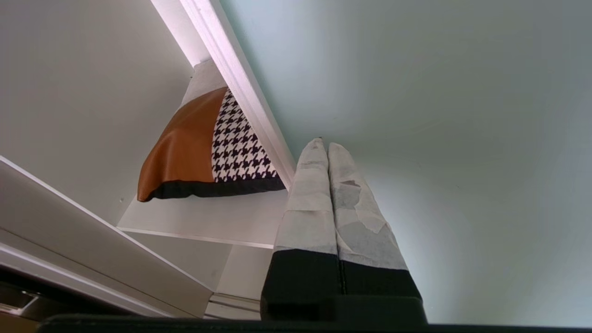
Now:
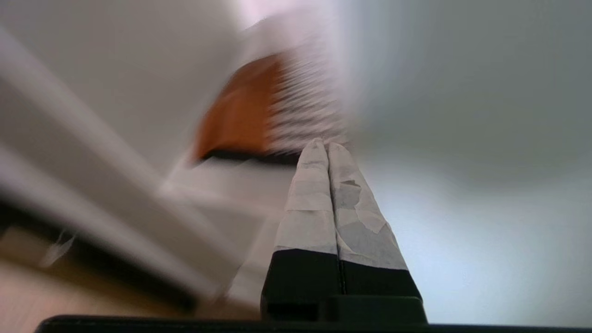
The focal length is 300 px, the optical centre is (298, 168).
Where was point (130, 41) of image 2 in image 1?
[73, 92]
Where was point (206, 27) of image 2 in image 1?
[152, 71]
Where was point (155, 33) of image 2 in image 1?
[99, 82]
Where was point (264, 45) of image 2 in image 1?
[205, 83]
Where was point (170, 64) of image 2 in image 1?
[117, 108]
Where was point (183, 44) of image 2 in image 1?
[129, 88]
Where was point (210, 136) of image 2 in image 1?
[154, 175]
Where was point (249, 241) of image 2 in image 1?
[219, 268]
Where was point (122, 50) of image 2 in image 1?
[65, 101]
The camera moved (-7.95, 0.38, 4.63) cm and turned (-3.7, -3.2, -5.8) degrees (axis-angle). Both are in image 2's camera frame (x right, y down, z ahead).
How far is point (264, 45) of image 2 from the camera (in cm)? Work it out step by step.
In image 1: (205, 83)
Lens distortion: small
With the camera's turn undone = (205, 83) rotated by (3.7, 3.2, 5.8) degrees = (231, 55)
Disparity in x = 231 - 264 = -33 px
Pixels from centre = 231 - 298 = -67 px
Depth = (focal length * move right - pixels from centre * move ahead) / disparity = (300 * (-7.95) - (-67) * 4.63) / (-33) = (-2385 - (-310.21)) / (-33) = -2074.79 / (-33) = 62.9 cm
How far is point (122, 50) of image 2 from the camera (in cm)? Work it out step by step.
In image 1: (65, 101)
Lens distortion: small
With the camera's turn undone = (65, 101) rotated by (3.7, 3.2, 5.8) degrees = (95, 61)
Disparity in x = 95 - 122 = -27 px
Pixels from centre = 95 - 298 = -203 px
Depth = (focal length * move right - pixels from centre * move ahead) / disparity = (300 * (-7.95) - (-203) * 4.63) / (-27) = (-2385 - (-939.89)) / (-27) = -1445.11 / (-27) = 53.5 cm
